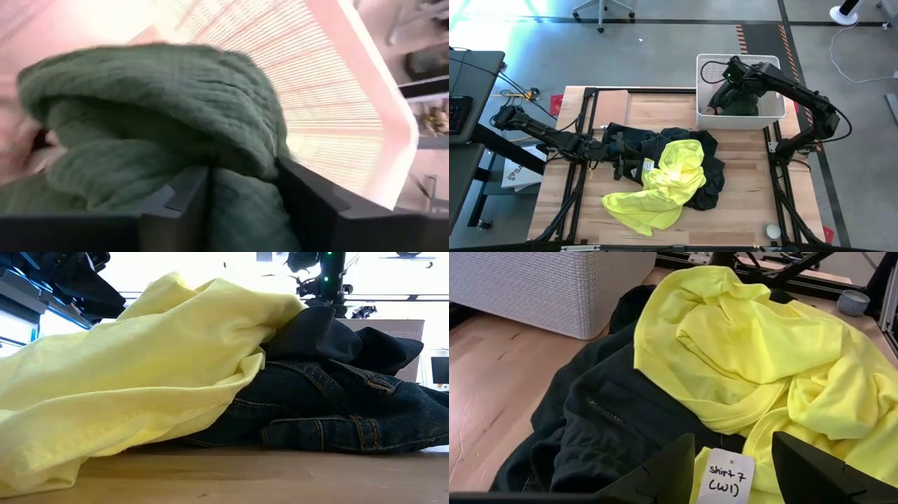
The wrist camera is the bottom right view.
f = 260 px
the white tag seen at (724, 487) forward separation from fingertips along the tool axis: 2.3 in
